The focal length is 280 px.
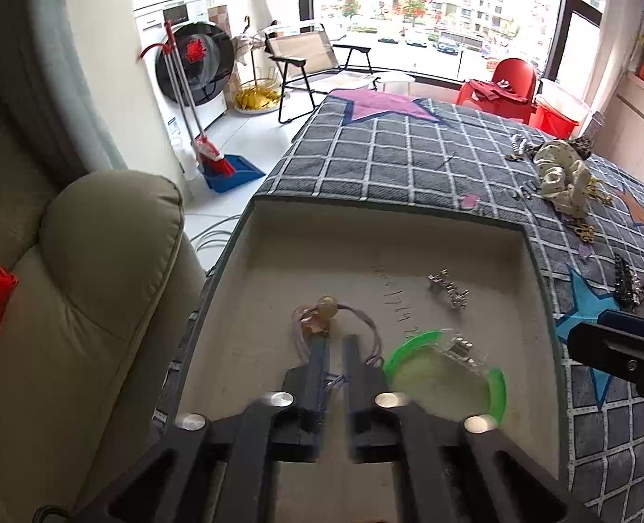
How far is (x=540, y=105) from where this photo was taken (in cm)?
121.2

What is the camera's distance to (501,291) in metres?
0.179

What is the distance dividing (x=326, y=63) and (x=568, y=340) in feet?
5.487

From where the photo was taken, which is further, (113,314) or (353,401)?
(113,314)

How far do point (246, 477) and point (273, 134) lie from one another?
5.269ft

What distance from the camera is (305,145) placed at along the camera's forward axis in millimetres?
313

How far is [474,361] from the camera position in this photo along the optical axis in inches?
5.95

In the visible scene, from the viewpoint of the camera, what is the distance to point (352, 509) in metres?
0.107

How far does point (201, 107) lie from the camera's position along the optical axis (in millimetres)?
1400

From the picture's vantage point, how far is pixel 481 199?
0.247m

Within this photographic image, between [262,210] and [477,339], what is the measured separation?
6.89 inches

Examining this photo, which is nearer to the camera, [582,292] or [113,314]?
[582,292]

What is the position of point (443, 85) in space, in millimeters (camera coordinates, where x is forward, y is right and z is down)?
(1559, 814, -1219)

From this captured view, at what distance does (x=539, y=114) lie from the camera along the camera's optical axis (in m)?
1.247

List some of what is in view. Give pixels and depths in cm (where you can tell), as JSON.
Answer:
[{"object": "shallow box", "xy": [381, 228], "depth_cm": 20.1}, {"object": "green bangle", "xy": [496, 389]}, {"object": "amber bead", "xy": [323, 309], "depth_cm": 17.0}, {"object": "beige sofa", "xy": [81, 302]}]

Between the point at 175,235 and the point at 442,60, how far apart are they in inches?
81.28

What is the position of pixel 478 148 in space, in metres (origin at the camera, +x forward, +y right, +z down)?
(0.308, 0.199, -0.148)

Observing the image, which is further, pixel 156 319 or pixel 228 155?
pixel 228 155
